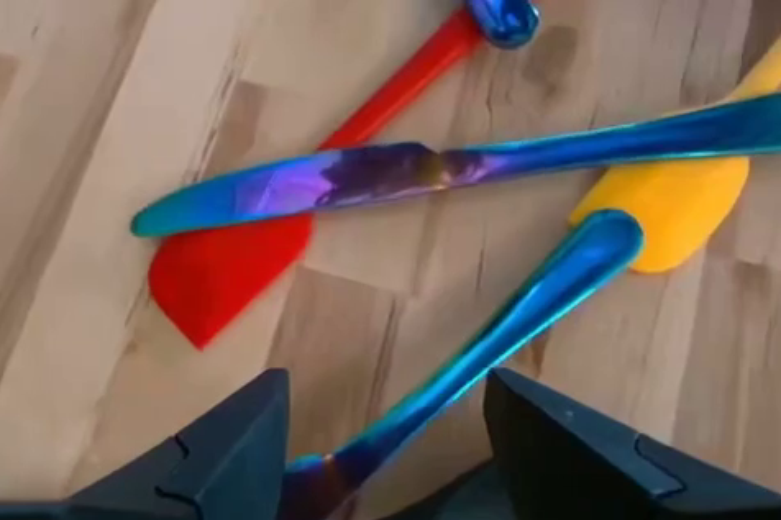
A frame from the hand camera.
Would the fingertips overshoot the level of the iridescent knife at (468,164) were the gripper moved 6 centimetres forward along its axis? Yes or no?
no
Is the red spatula at (286,222) too far for the gripper's fingertips, given they can travel 20 centimetres at most? Yes or no?
no
Relative to the photo, should the iridescent blue-purple utensil handle at (499,335) be pushed down or up so it arrives at the iridescent knife at (468,164)?
up
Say whether the yellow spatula at (689,181) appears up or down from the iridescent blue-purple utensil handle at (499,335) in the image.
up
Is your hand currently to the right of the iridescent knife at (468,164)? Yes or no?
no
In the picture, would the iridescent knife at (468,164) be moved right or left to get to the yellow spatula at (689,181)?
right
